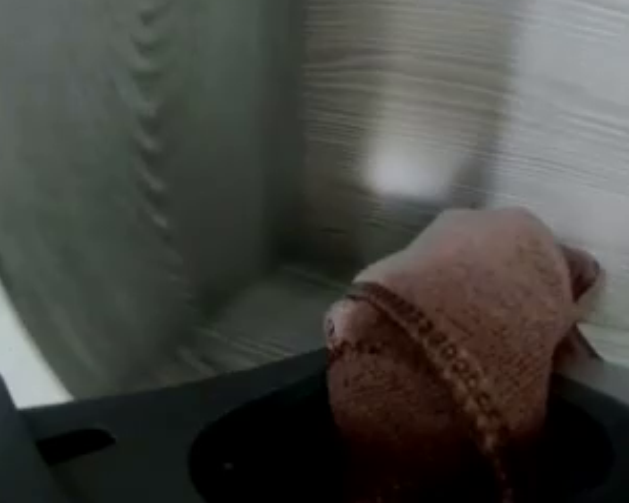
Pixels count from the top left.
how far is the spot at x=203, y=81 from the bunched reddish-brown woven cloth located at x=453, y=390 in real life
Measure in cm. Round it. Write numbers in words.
thirteen centimetres

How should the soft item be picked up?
Pinch a raised fold gently

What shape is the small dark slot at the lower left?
Elongated with a rounded end

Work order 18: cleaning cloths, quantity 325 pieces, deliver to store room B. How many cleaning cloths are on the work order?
The work order lists 325 pieces.

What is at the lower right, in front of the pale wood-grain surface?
A bunched reddish-brown cloth

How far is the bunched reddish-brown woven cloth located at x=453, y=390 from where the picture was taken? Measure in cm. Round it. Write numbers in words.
seven centimetres

